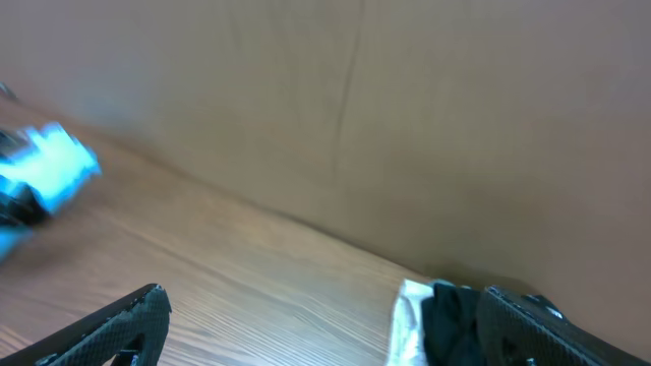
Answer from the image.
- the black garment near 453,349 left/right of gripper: Right
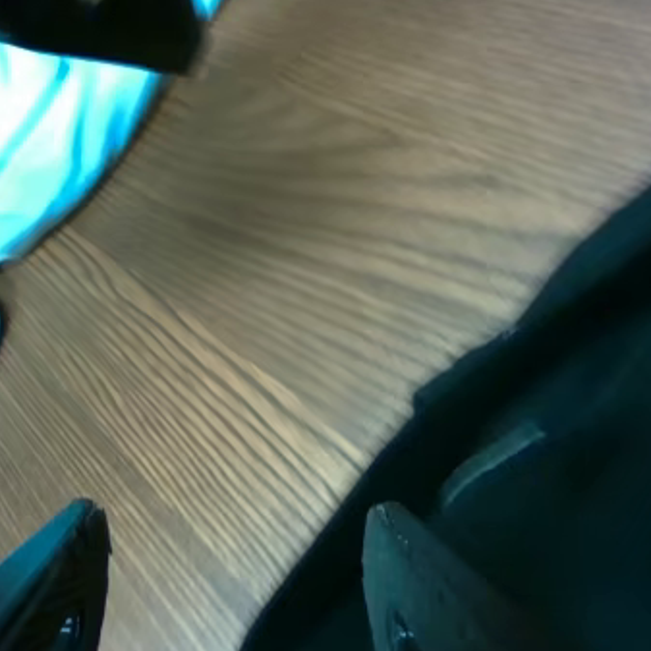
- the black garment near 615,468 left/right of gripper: Right
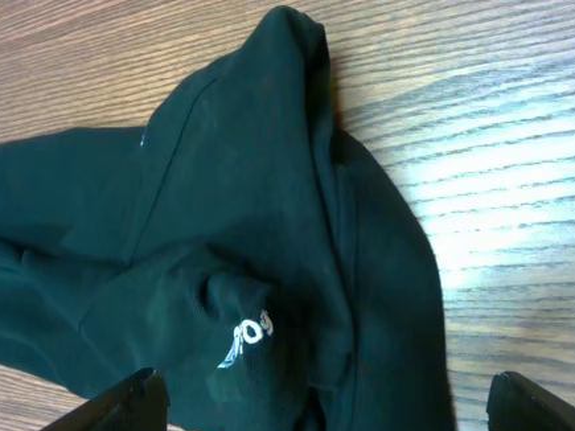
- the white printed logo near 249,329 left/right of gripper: Left
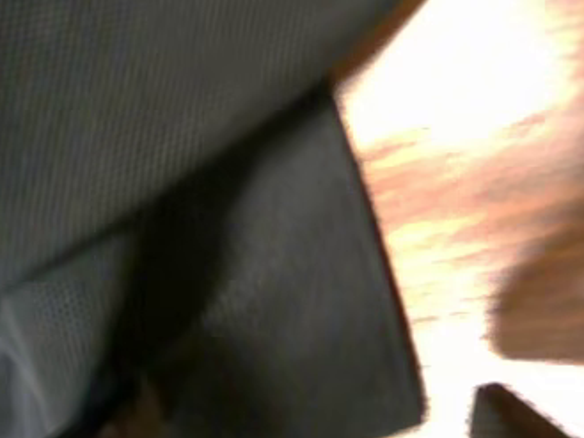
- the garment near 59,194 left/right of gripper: Left
